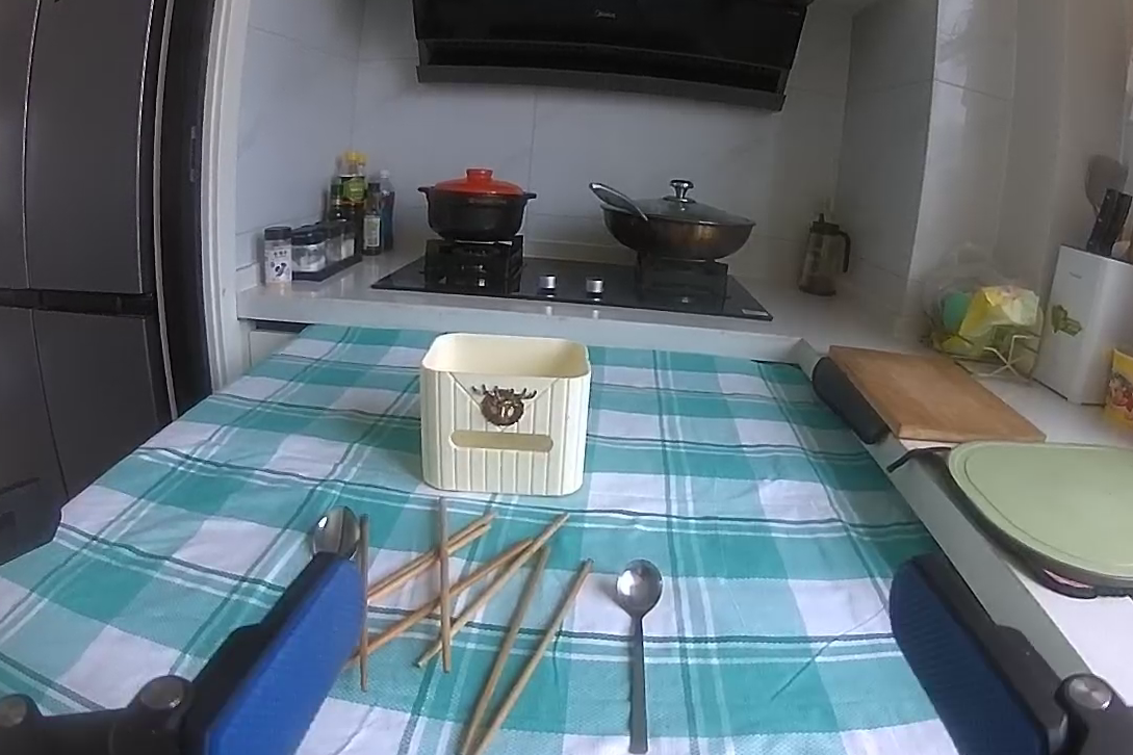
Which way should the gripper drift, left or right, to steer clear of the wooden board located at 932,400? left
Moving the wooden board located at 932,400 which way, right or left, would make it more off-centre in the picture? right
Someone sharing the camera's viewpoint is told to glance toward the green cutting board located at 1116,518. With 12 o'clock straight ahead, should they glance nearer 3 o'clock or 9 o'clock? 3 o'clock
